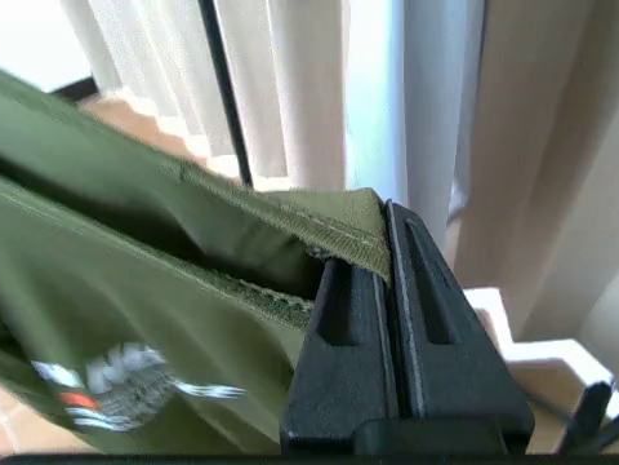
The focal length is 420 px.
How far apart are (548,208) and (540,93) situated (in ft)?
0.631

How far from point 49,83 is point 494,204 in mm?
1595

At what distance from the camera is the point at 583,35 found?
441 mm

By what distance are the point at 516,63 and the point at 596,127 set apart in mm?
135

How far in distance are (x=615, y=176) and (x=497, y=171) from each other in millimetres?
150

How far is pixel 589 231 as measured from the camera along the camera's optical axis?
574 mm

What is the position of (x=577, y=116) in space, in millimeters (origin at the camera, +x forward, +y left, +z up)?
(502, -340, 147)

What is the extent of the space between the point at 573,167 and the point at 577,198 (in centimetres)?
4.9

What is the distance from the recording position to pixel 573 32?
442 millimetres

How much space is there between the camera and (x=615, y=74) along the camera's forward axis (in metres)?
0.445

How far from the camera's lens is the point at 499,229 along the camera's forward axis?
685mm

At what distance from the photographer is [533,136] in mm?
546

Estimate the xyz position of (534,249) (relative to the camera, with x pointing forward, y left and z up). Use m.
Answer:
(0.680, -0.383, -0.030)

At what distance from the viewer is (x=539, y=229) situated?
2.120 feet

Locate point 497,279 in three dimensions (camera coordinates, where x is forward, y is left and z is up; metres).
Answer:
(0.790, -0.368, -0.093)

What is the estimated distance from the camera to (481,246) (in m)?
0.719

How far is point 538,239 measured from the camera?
0.661 m
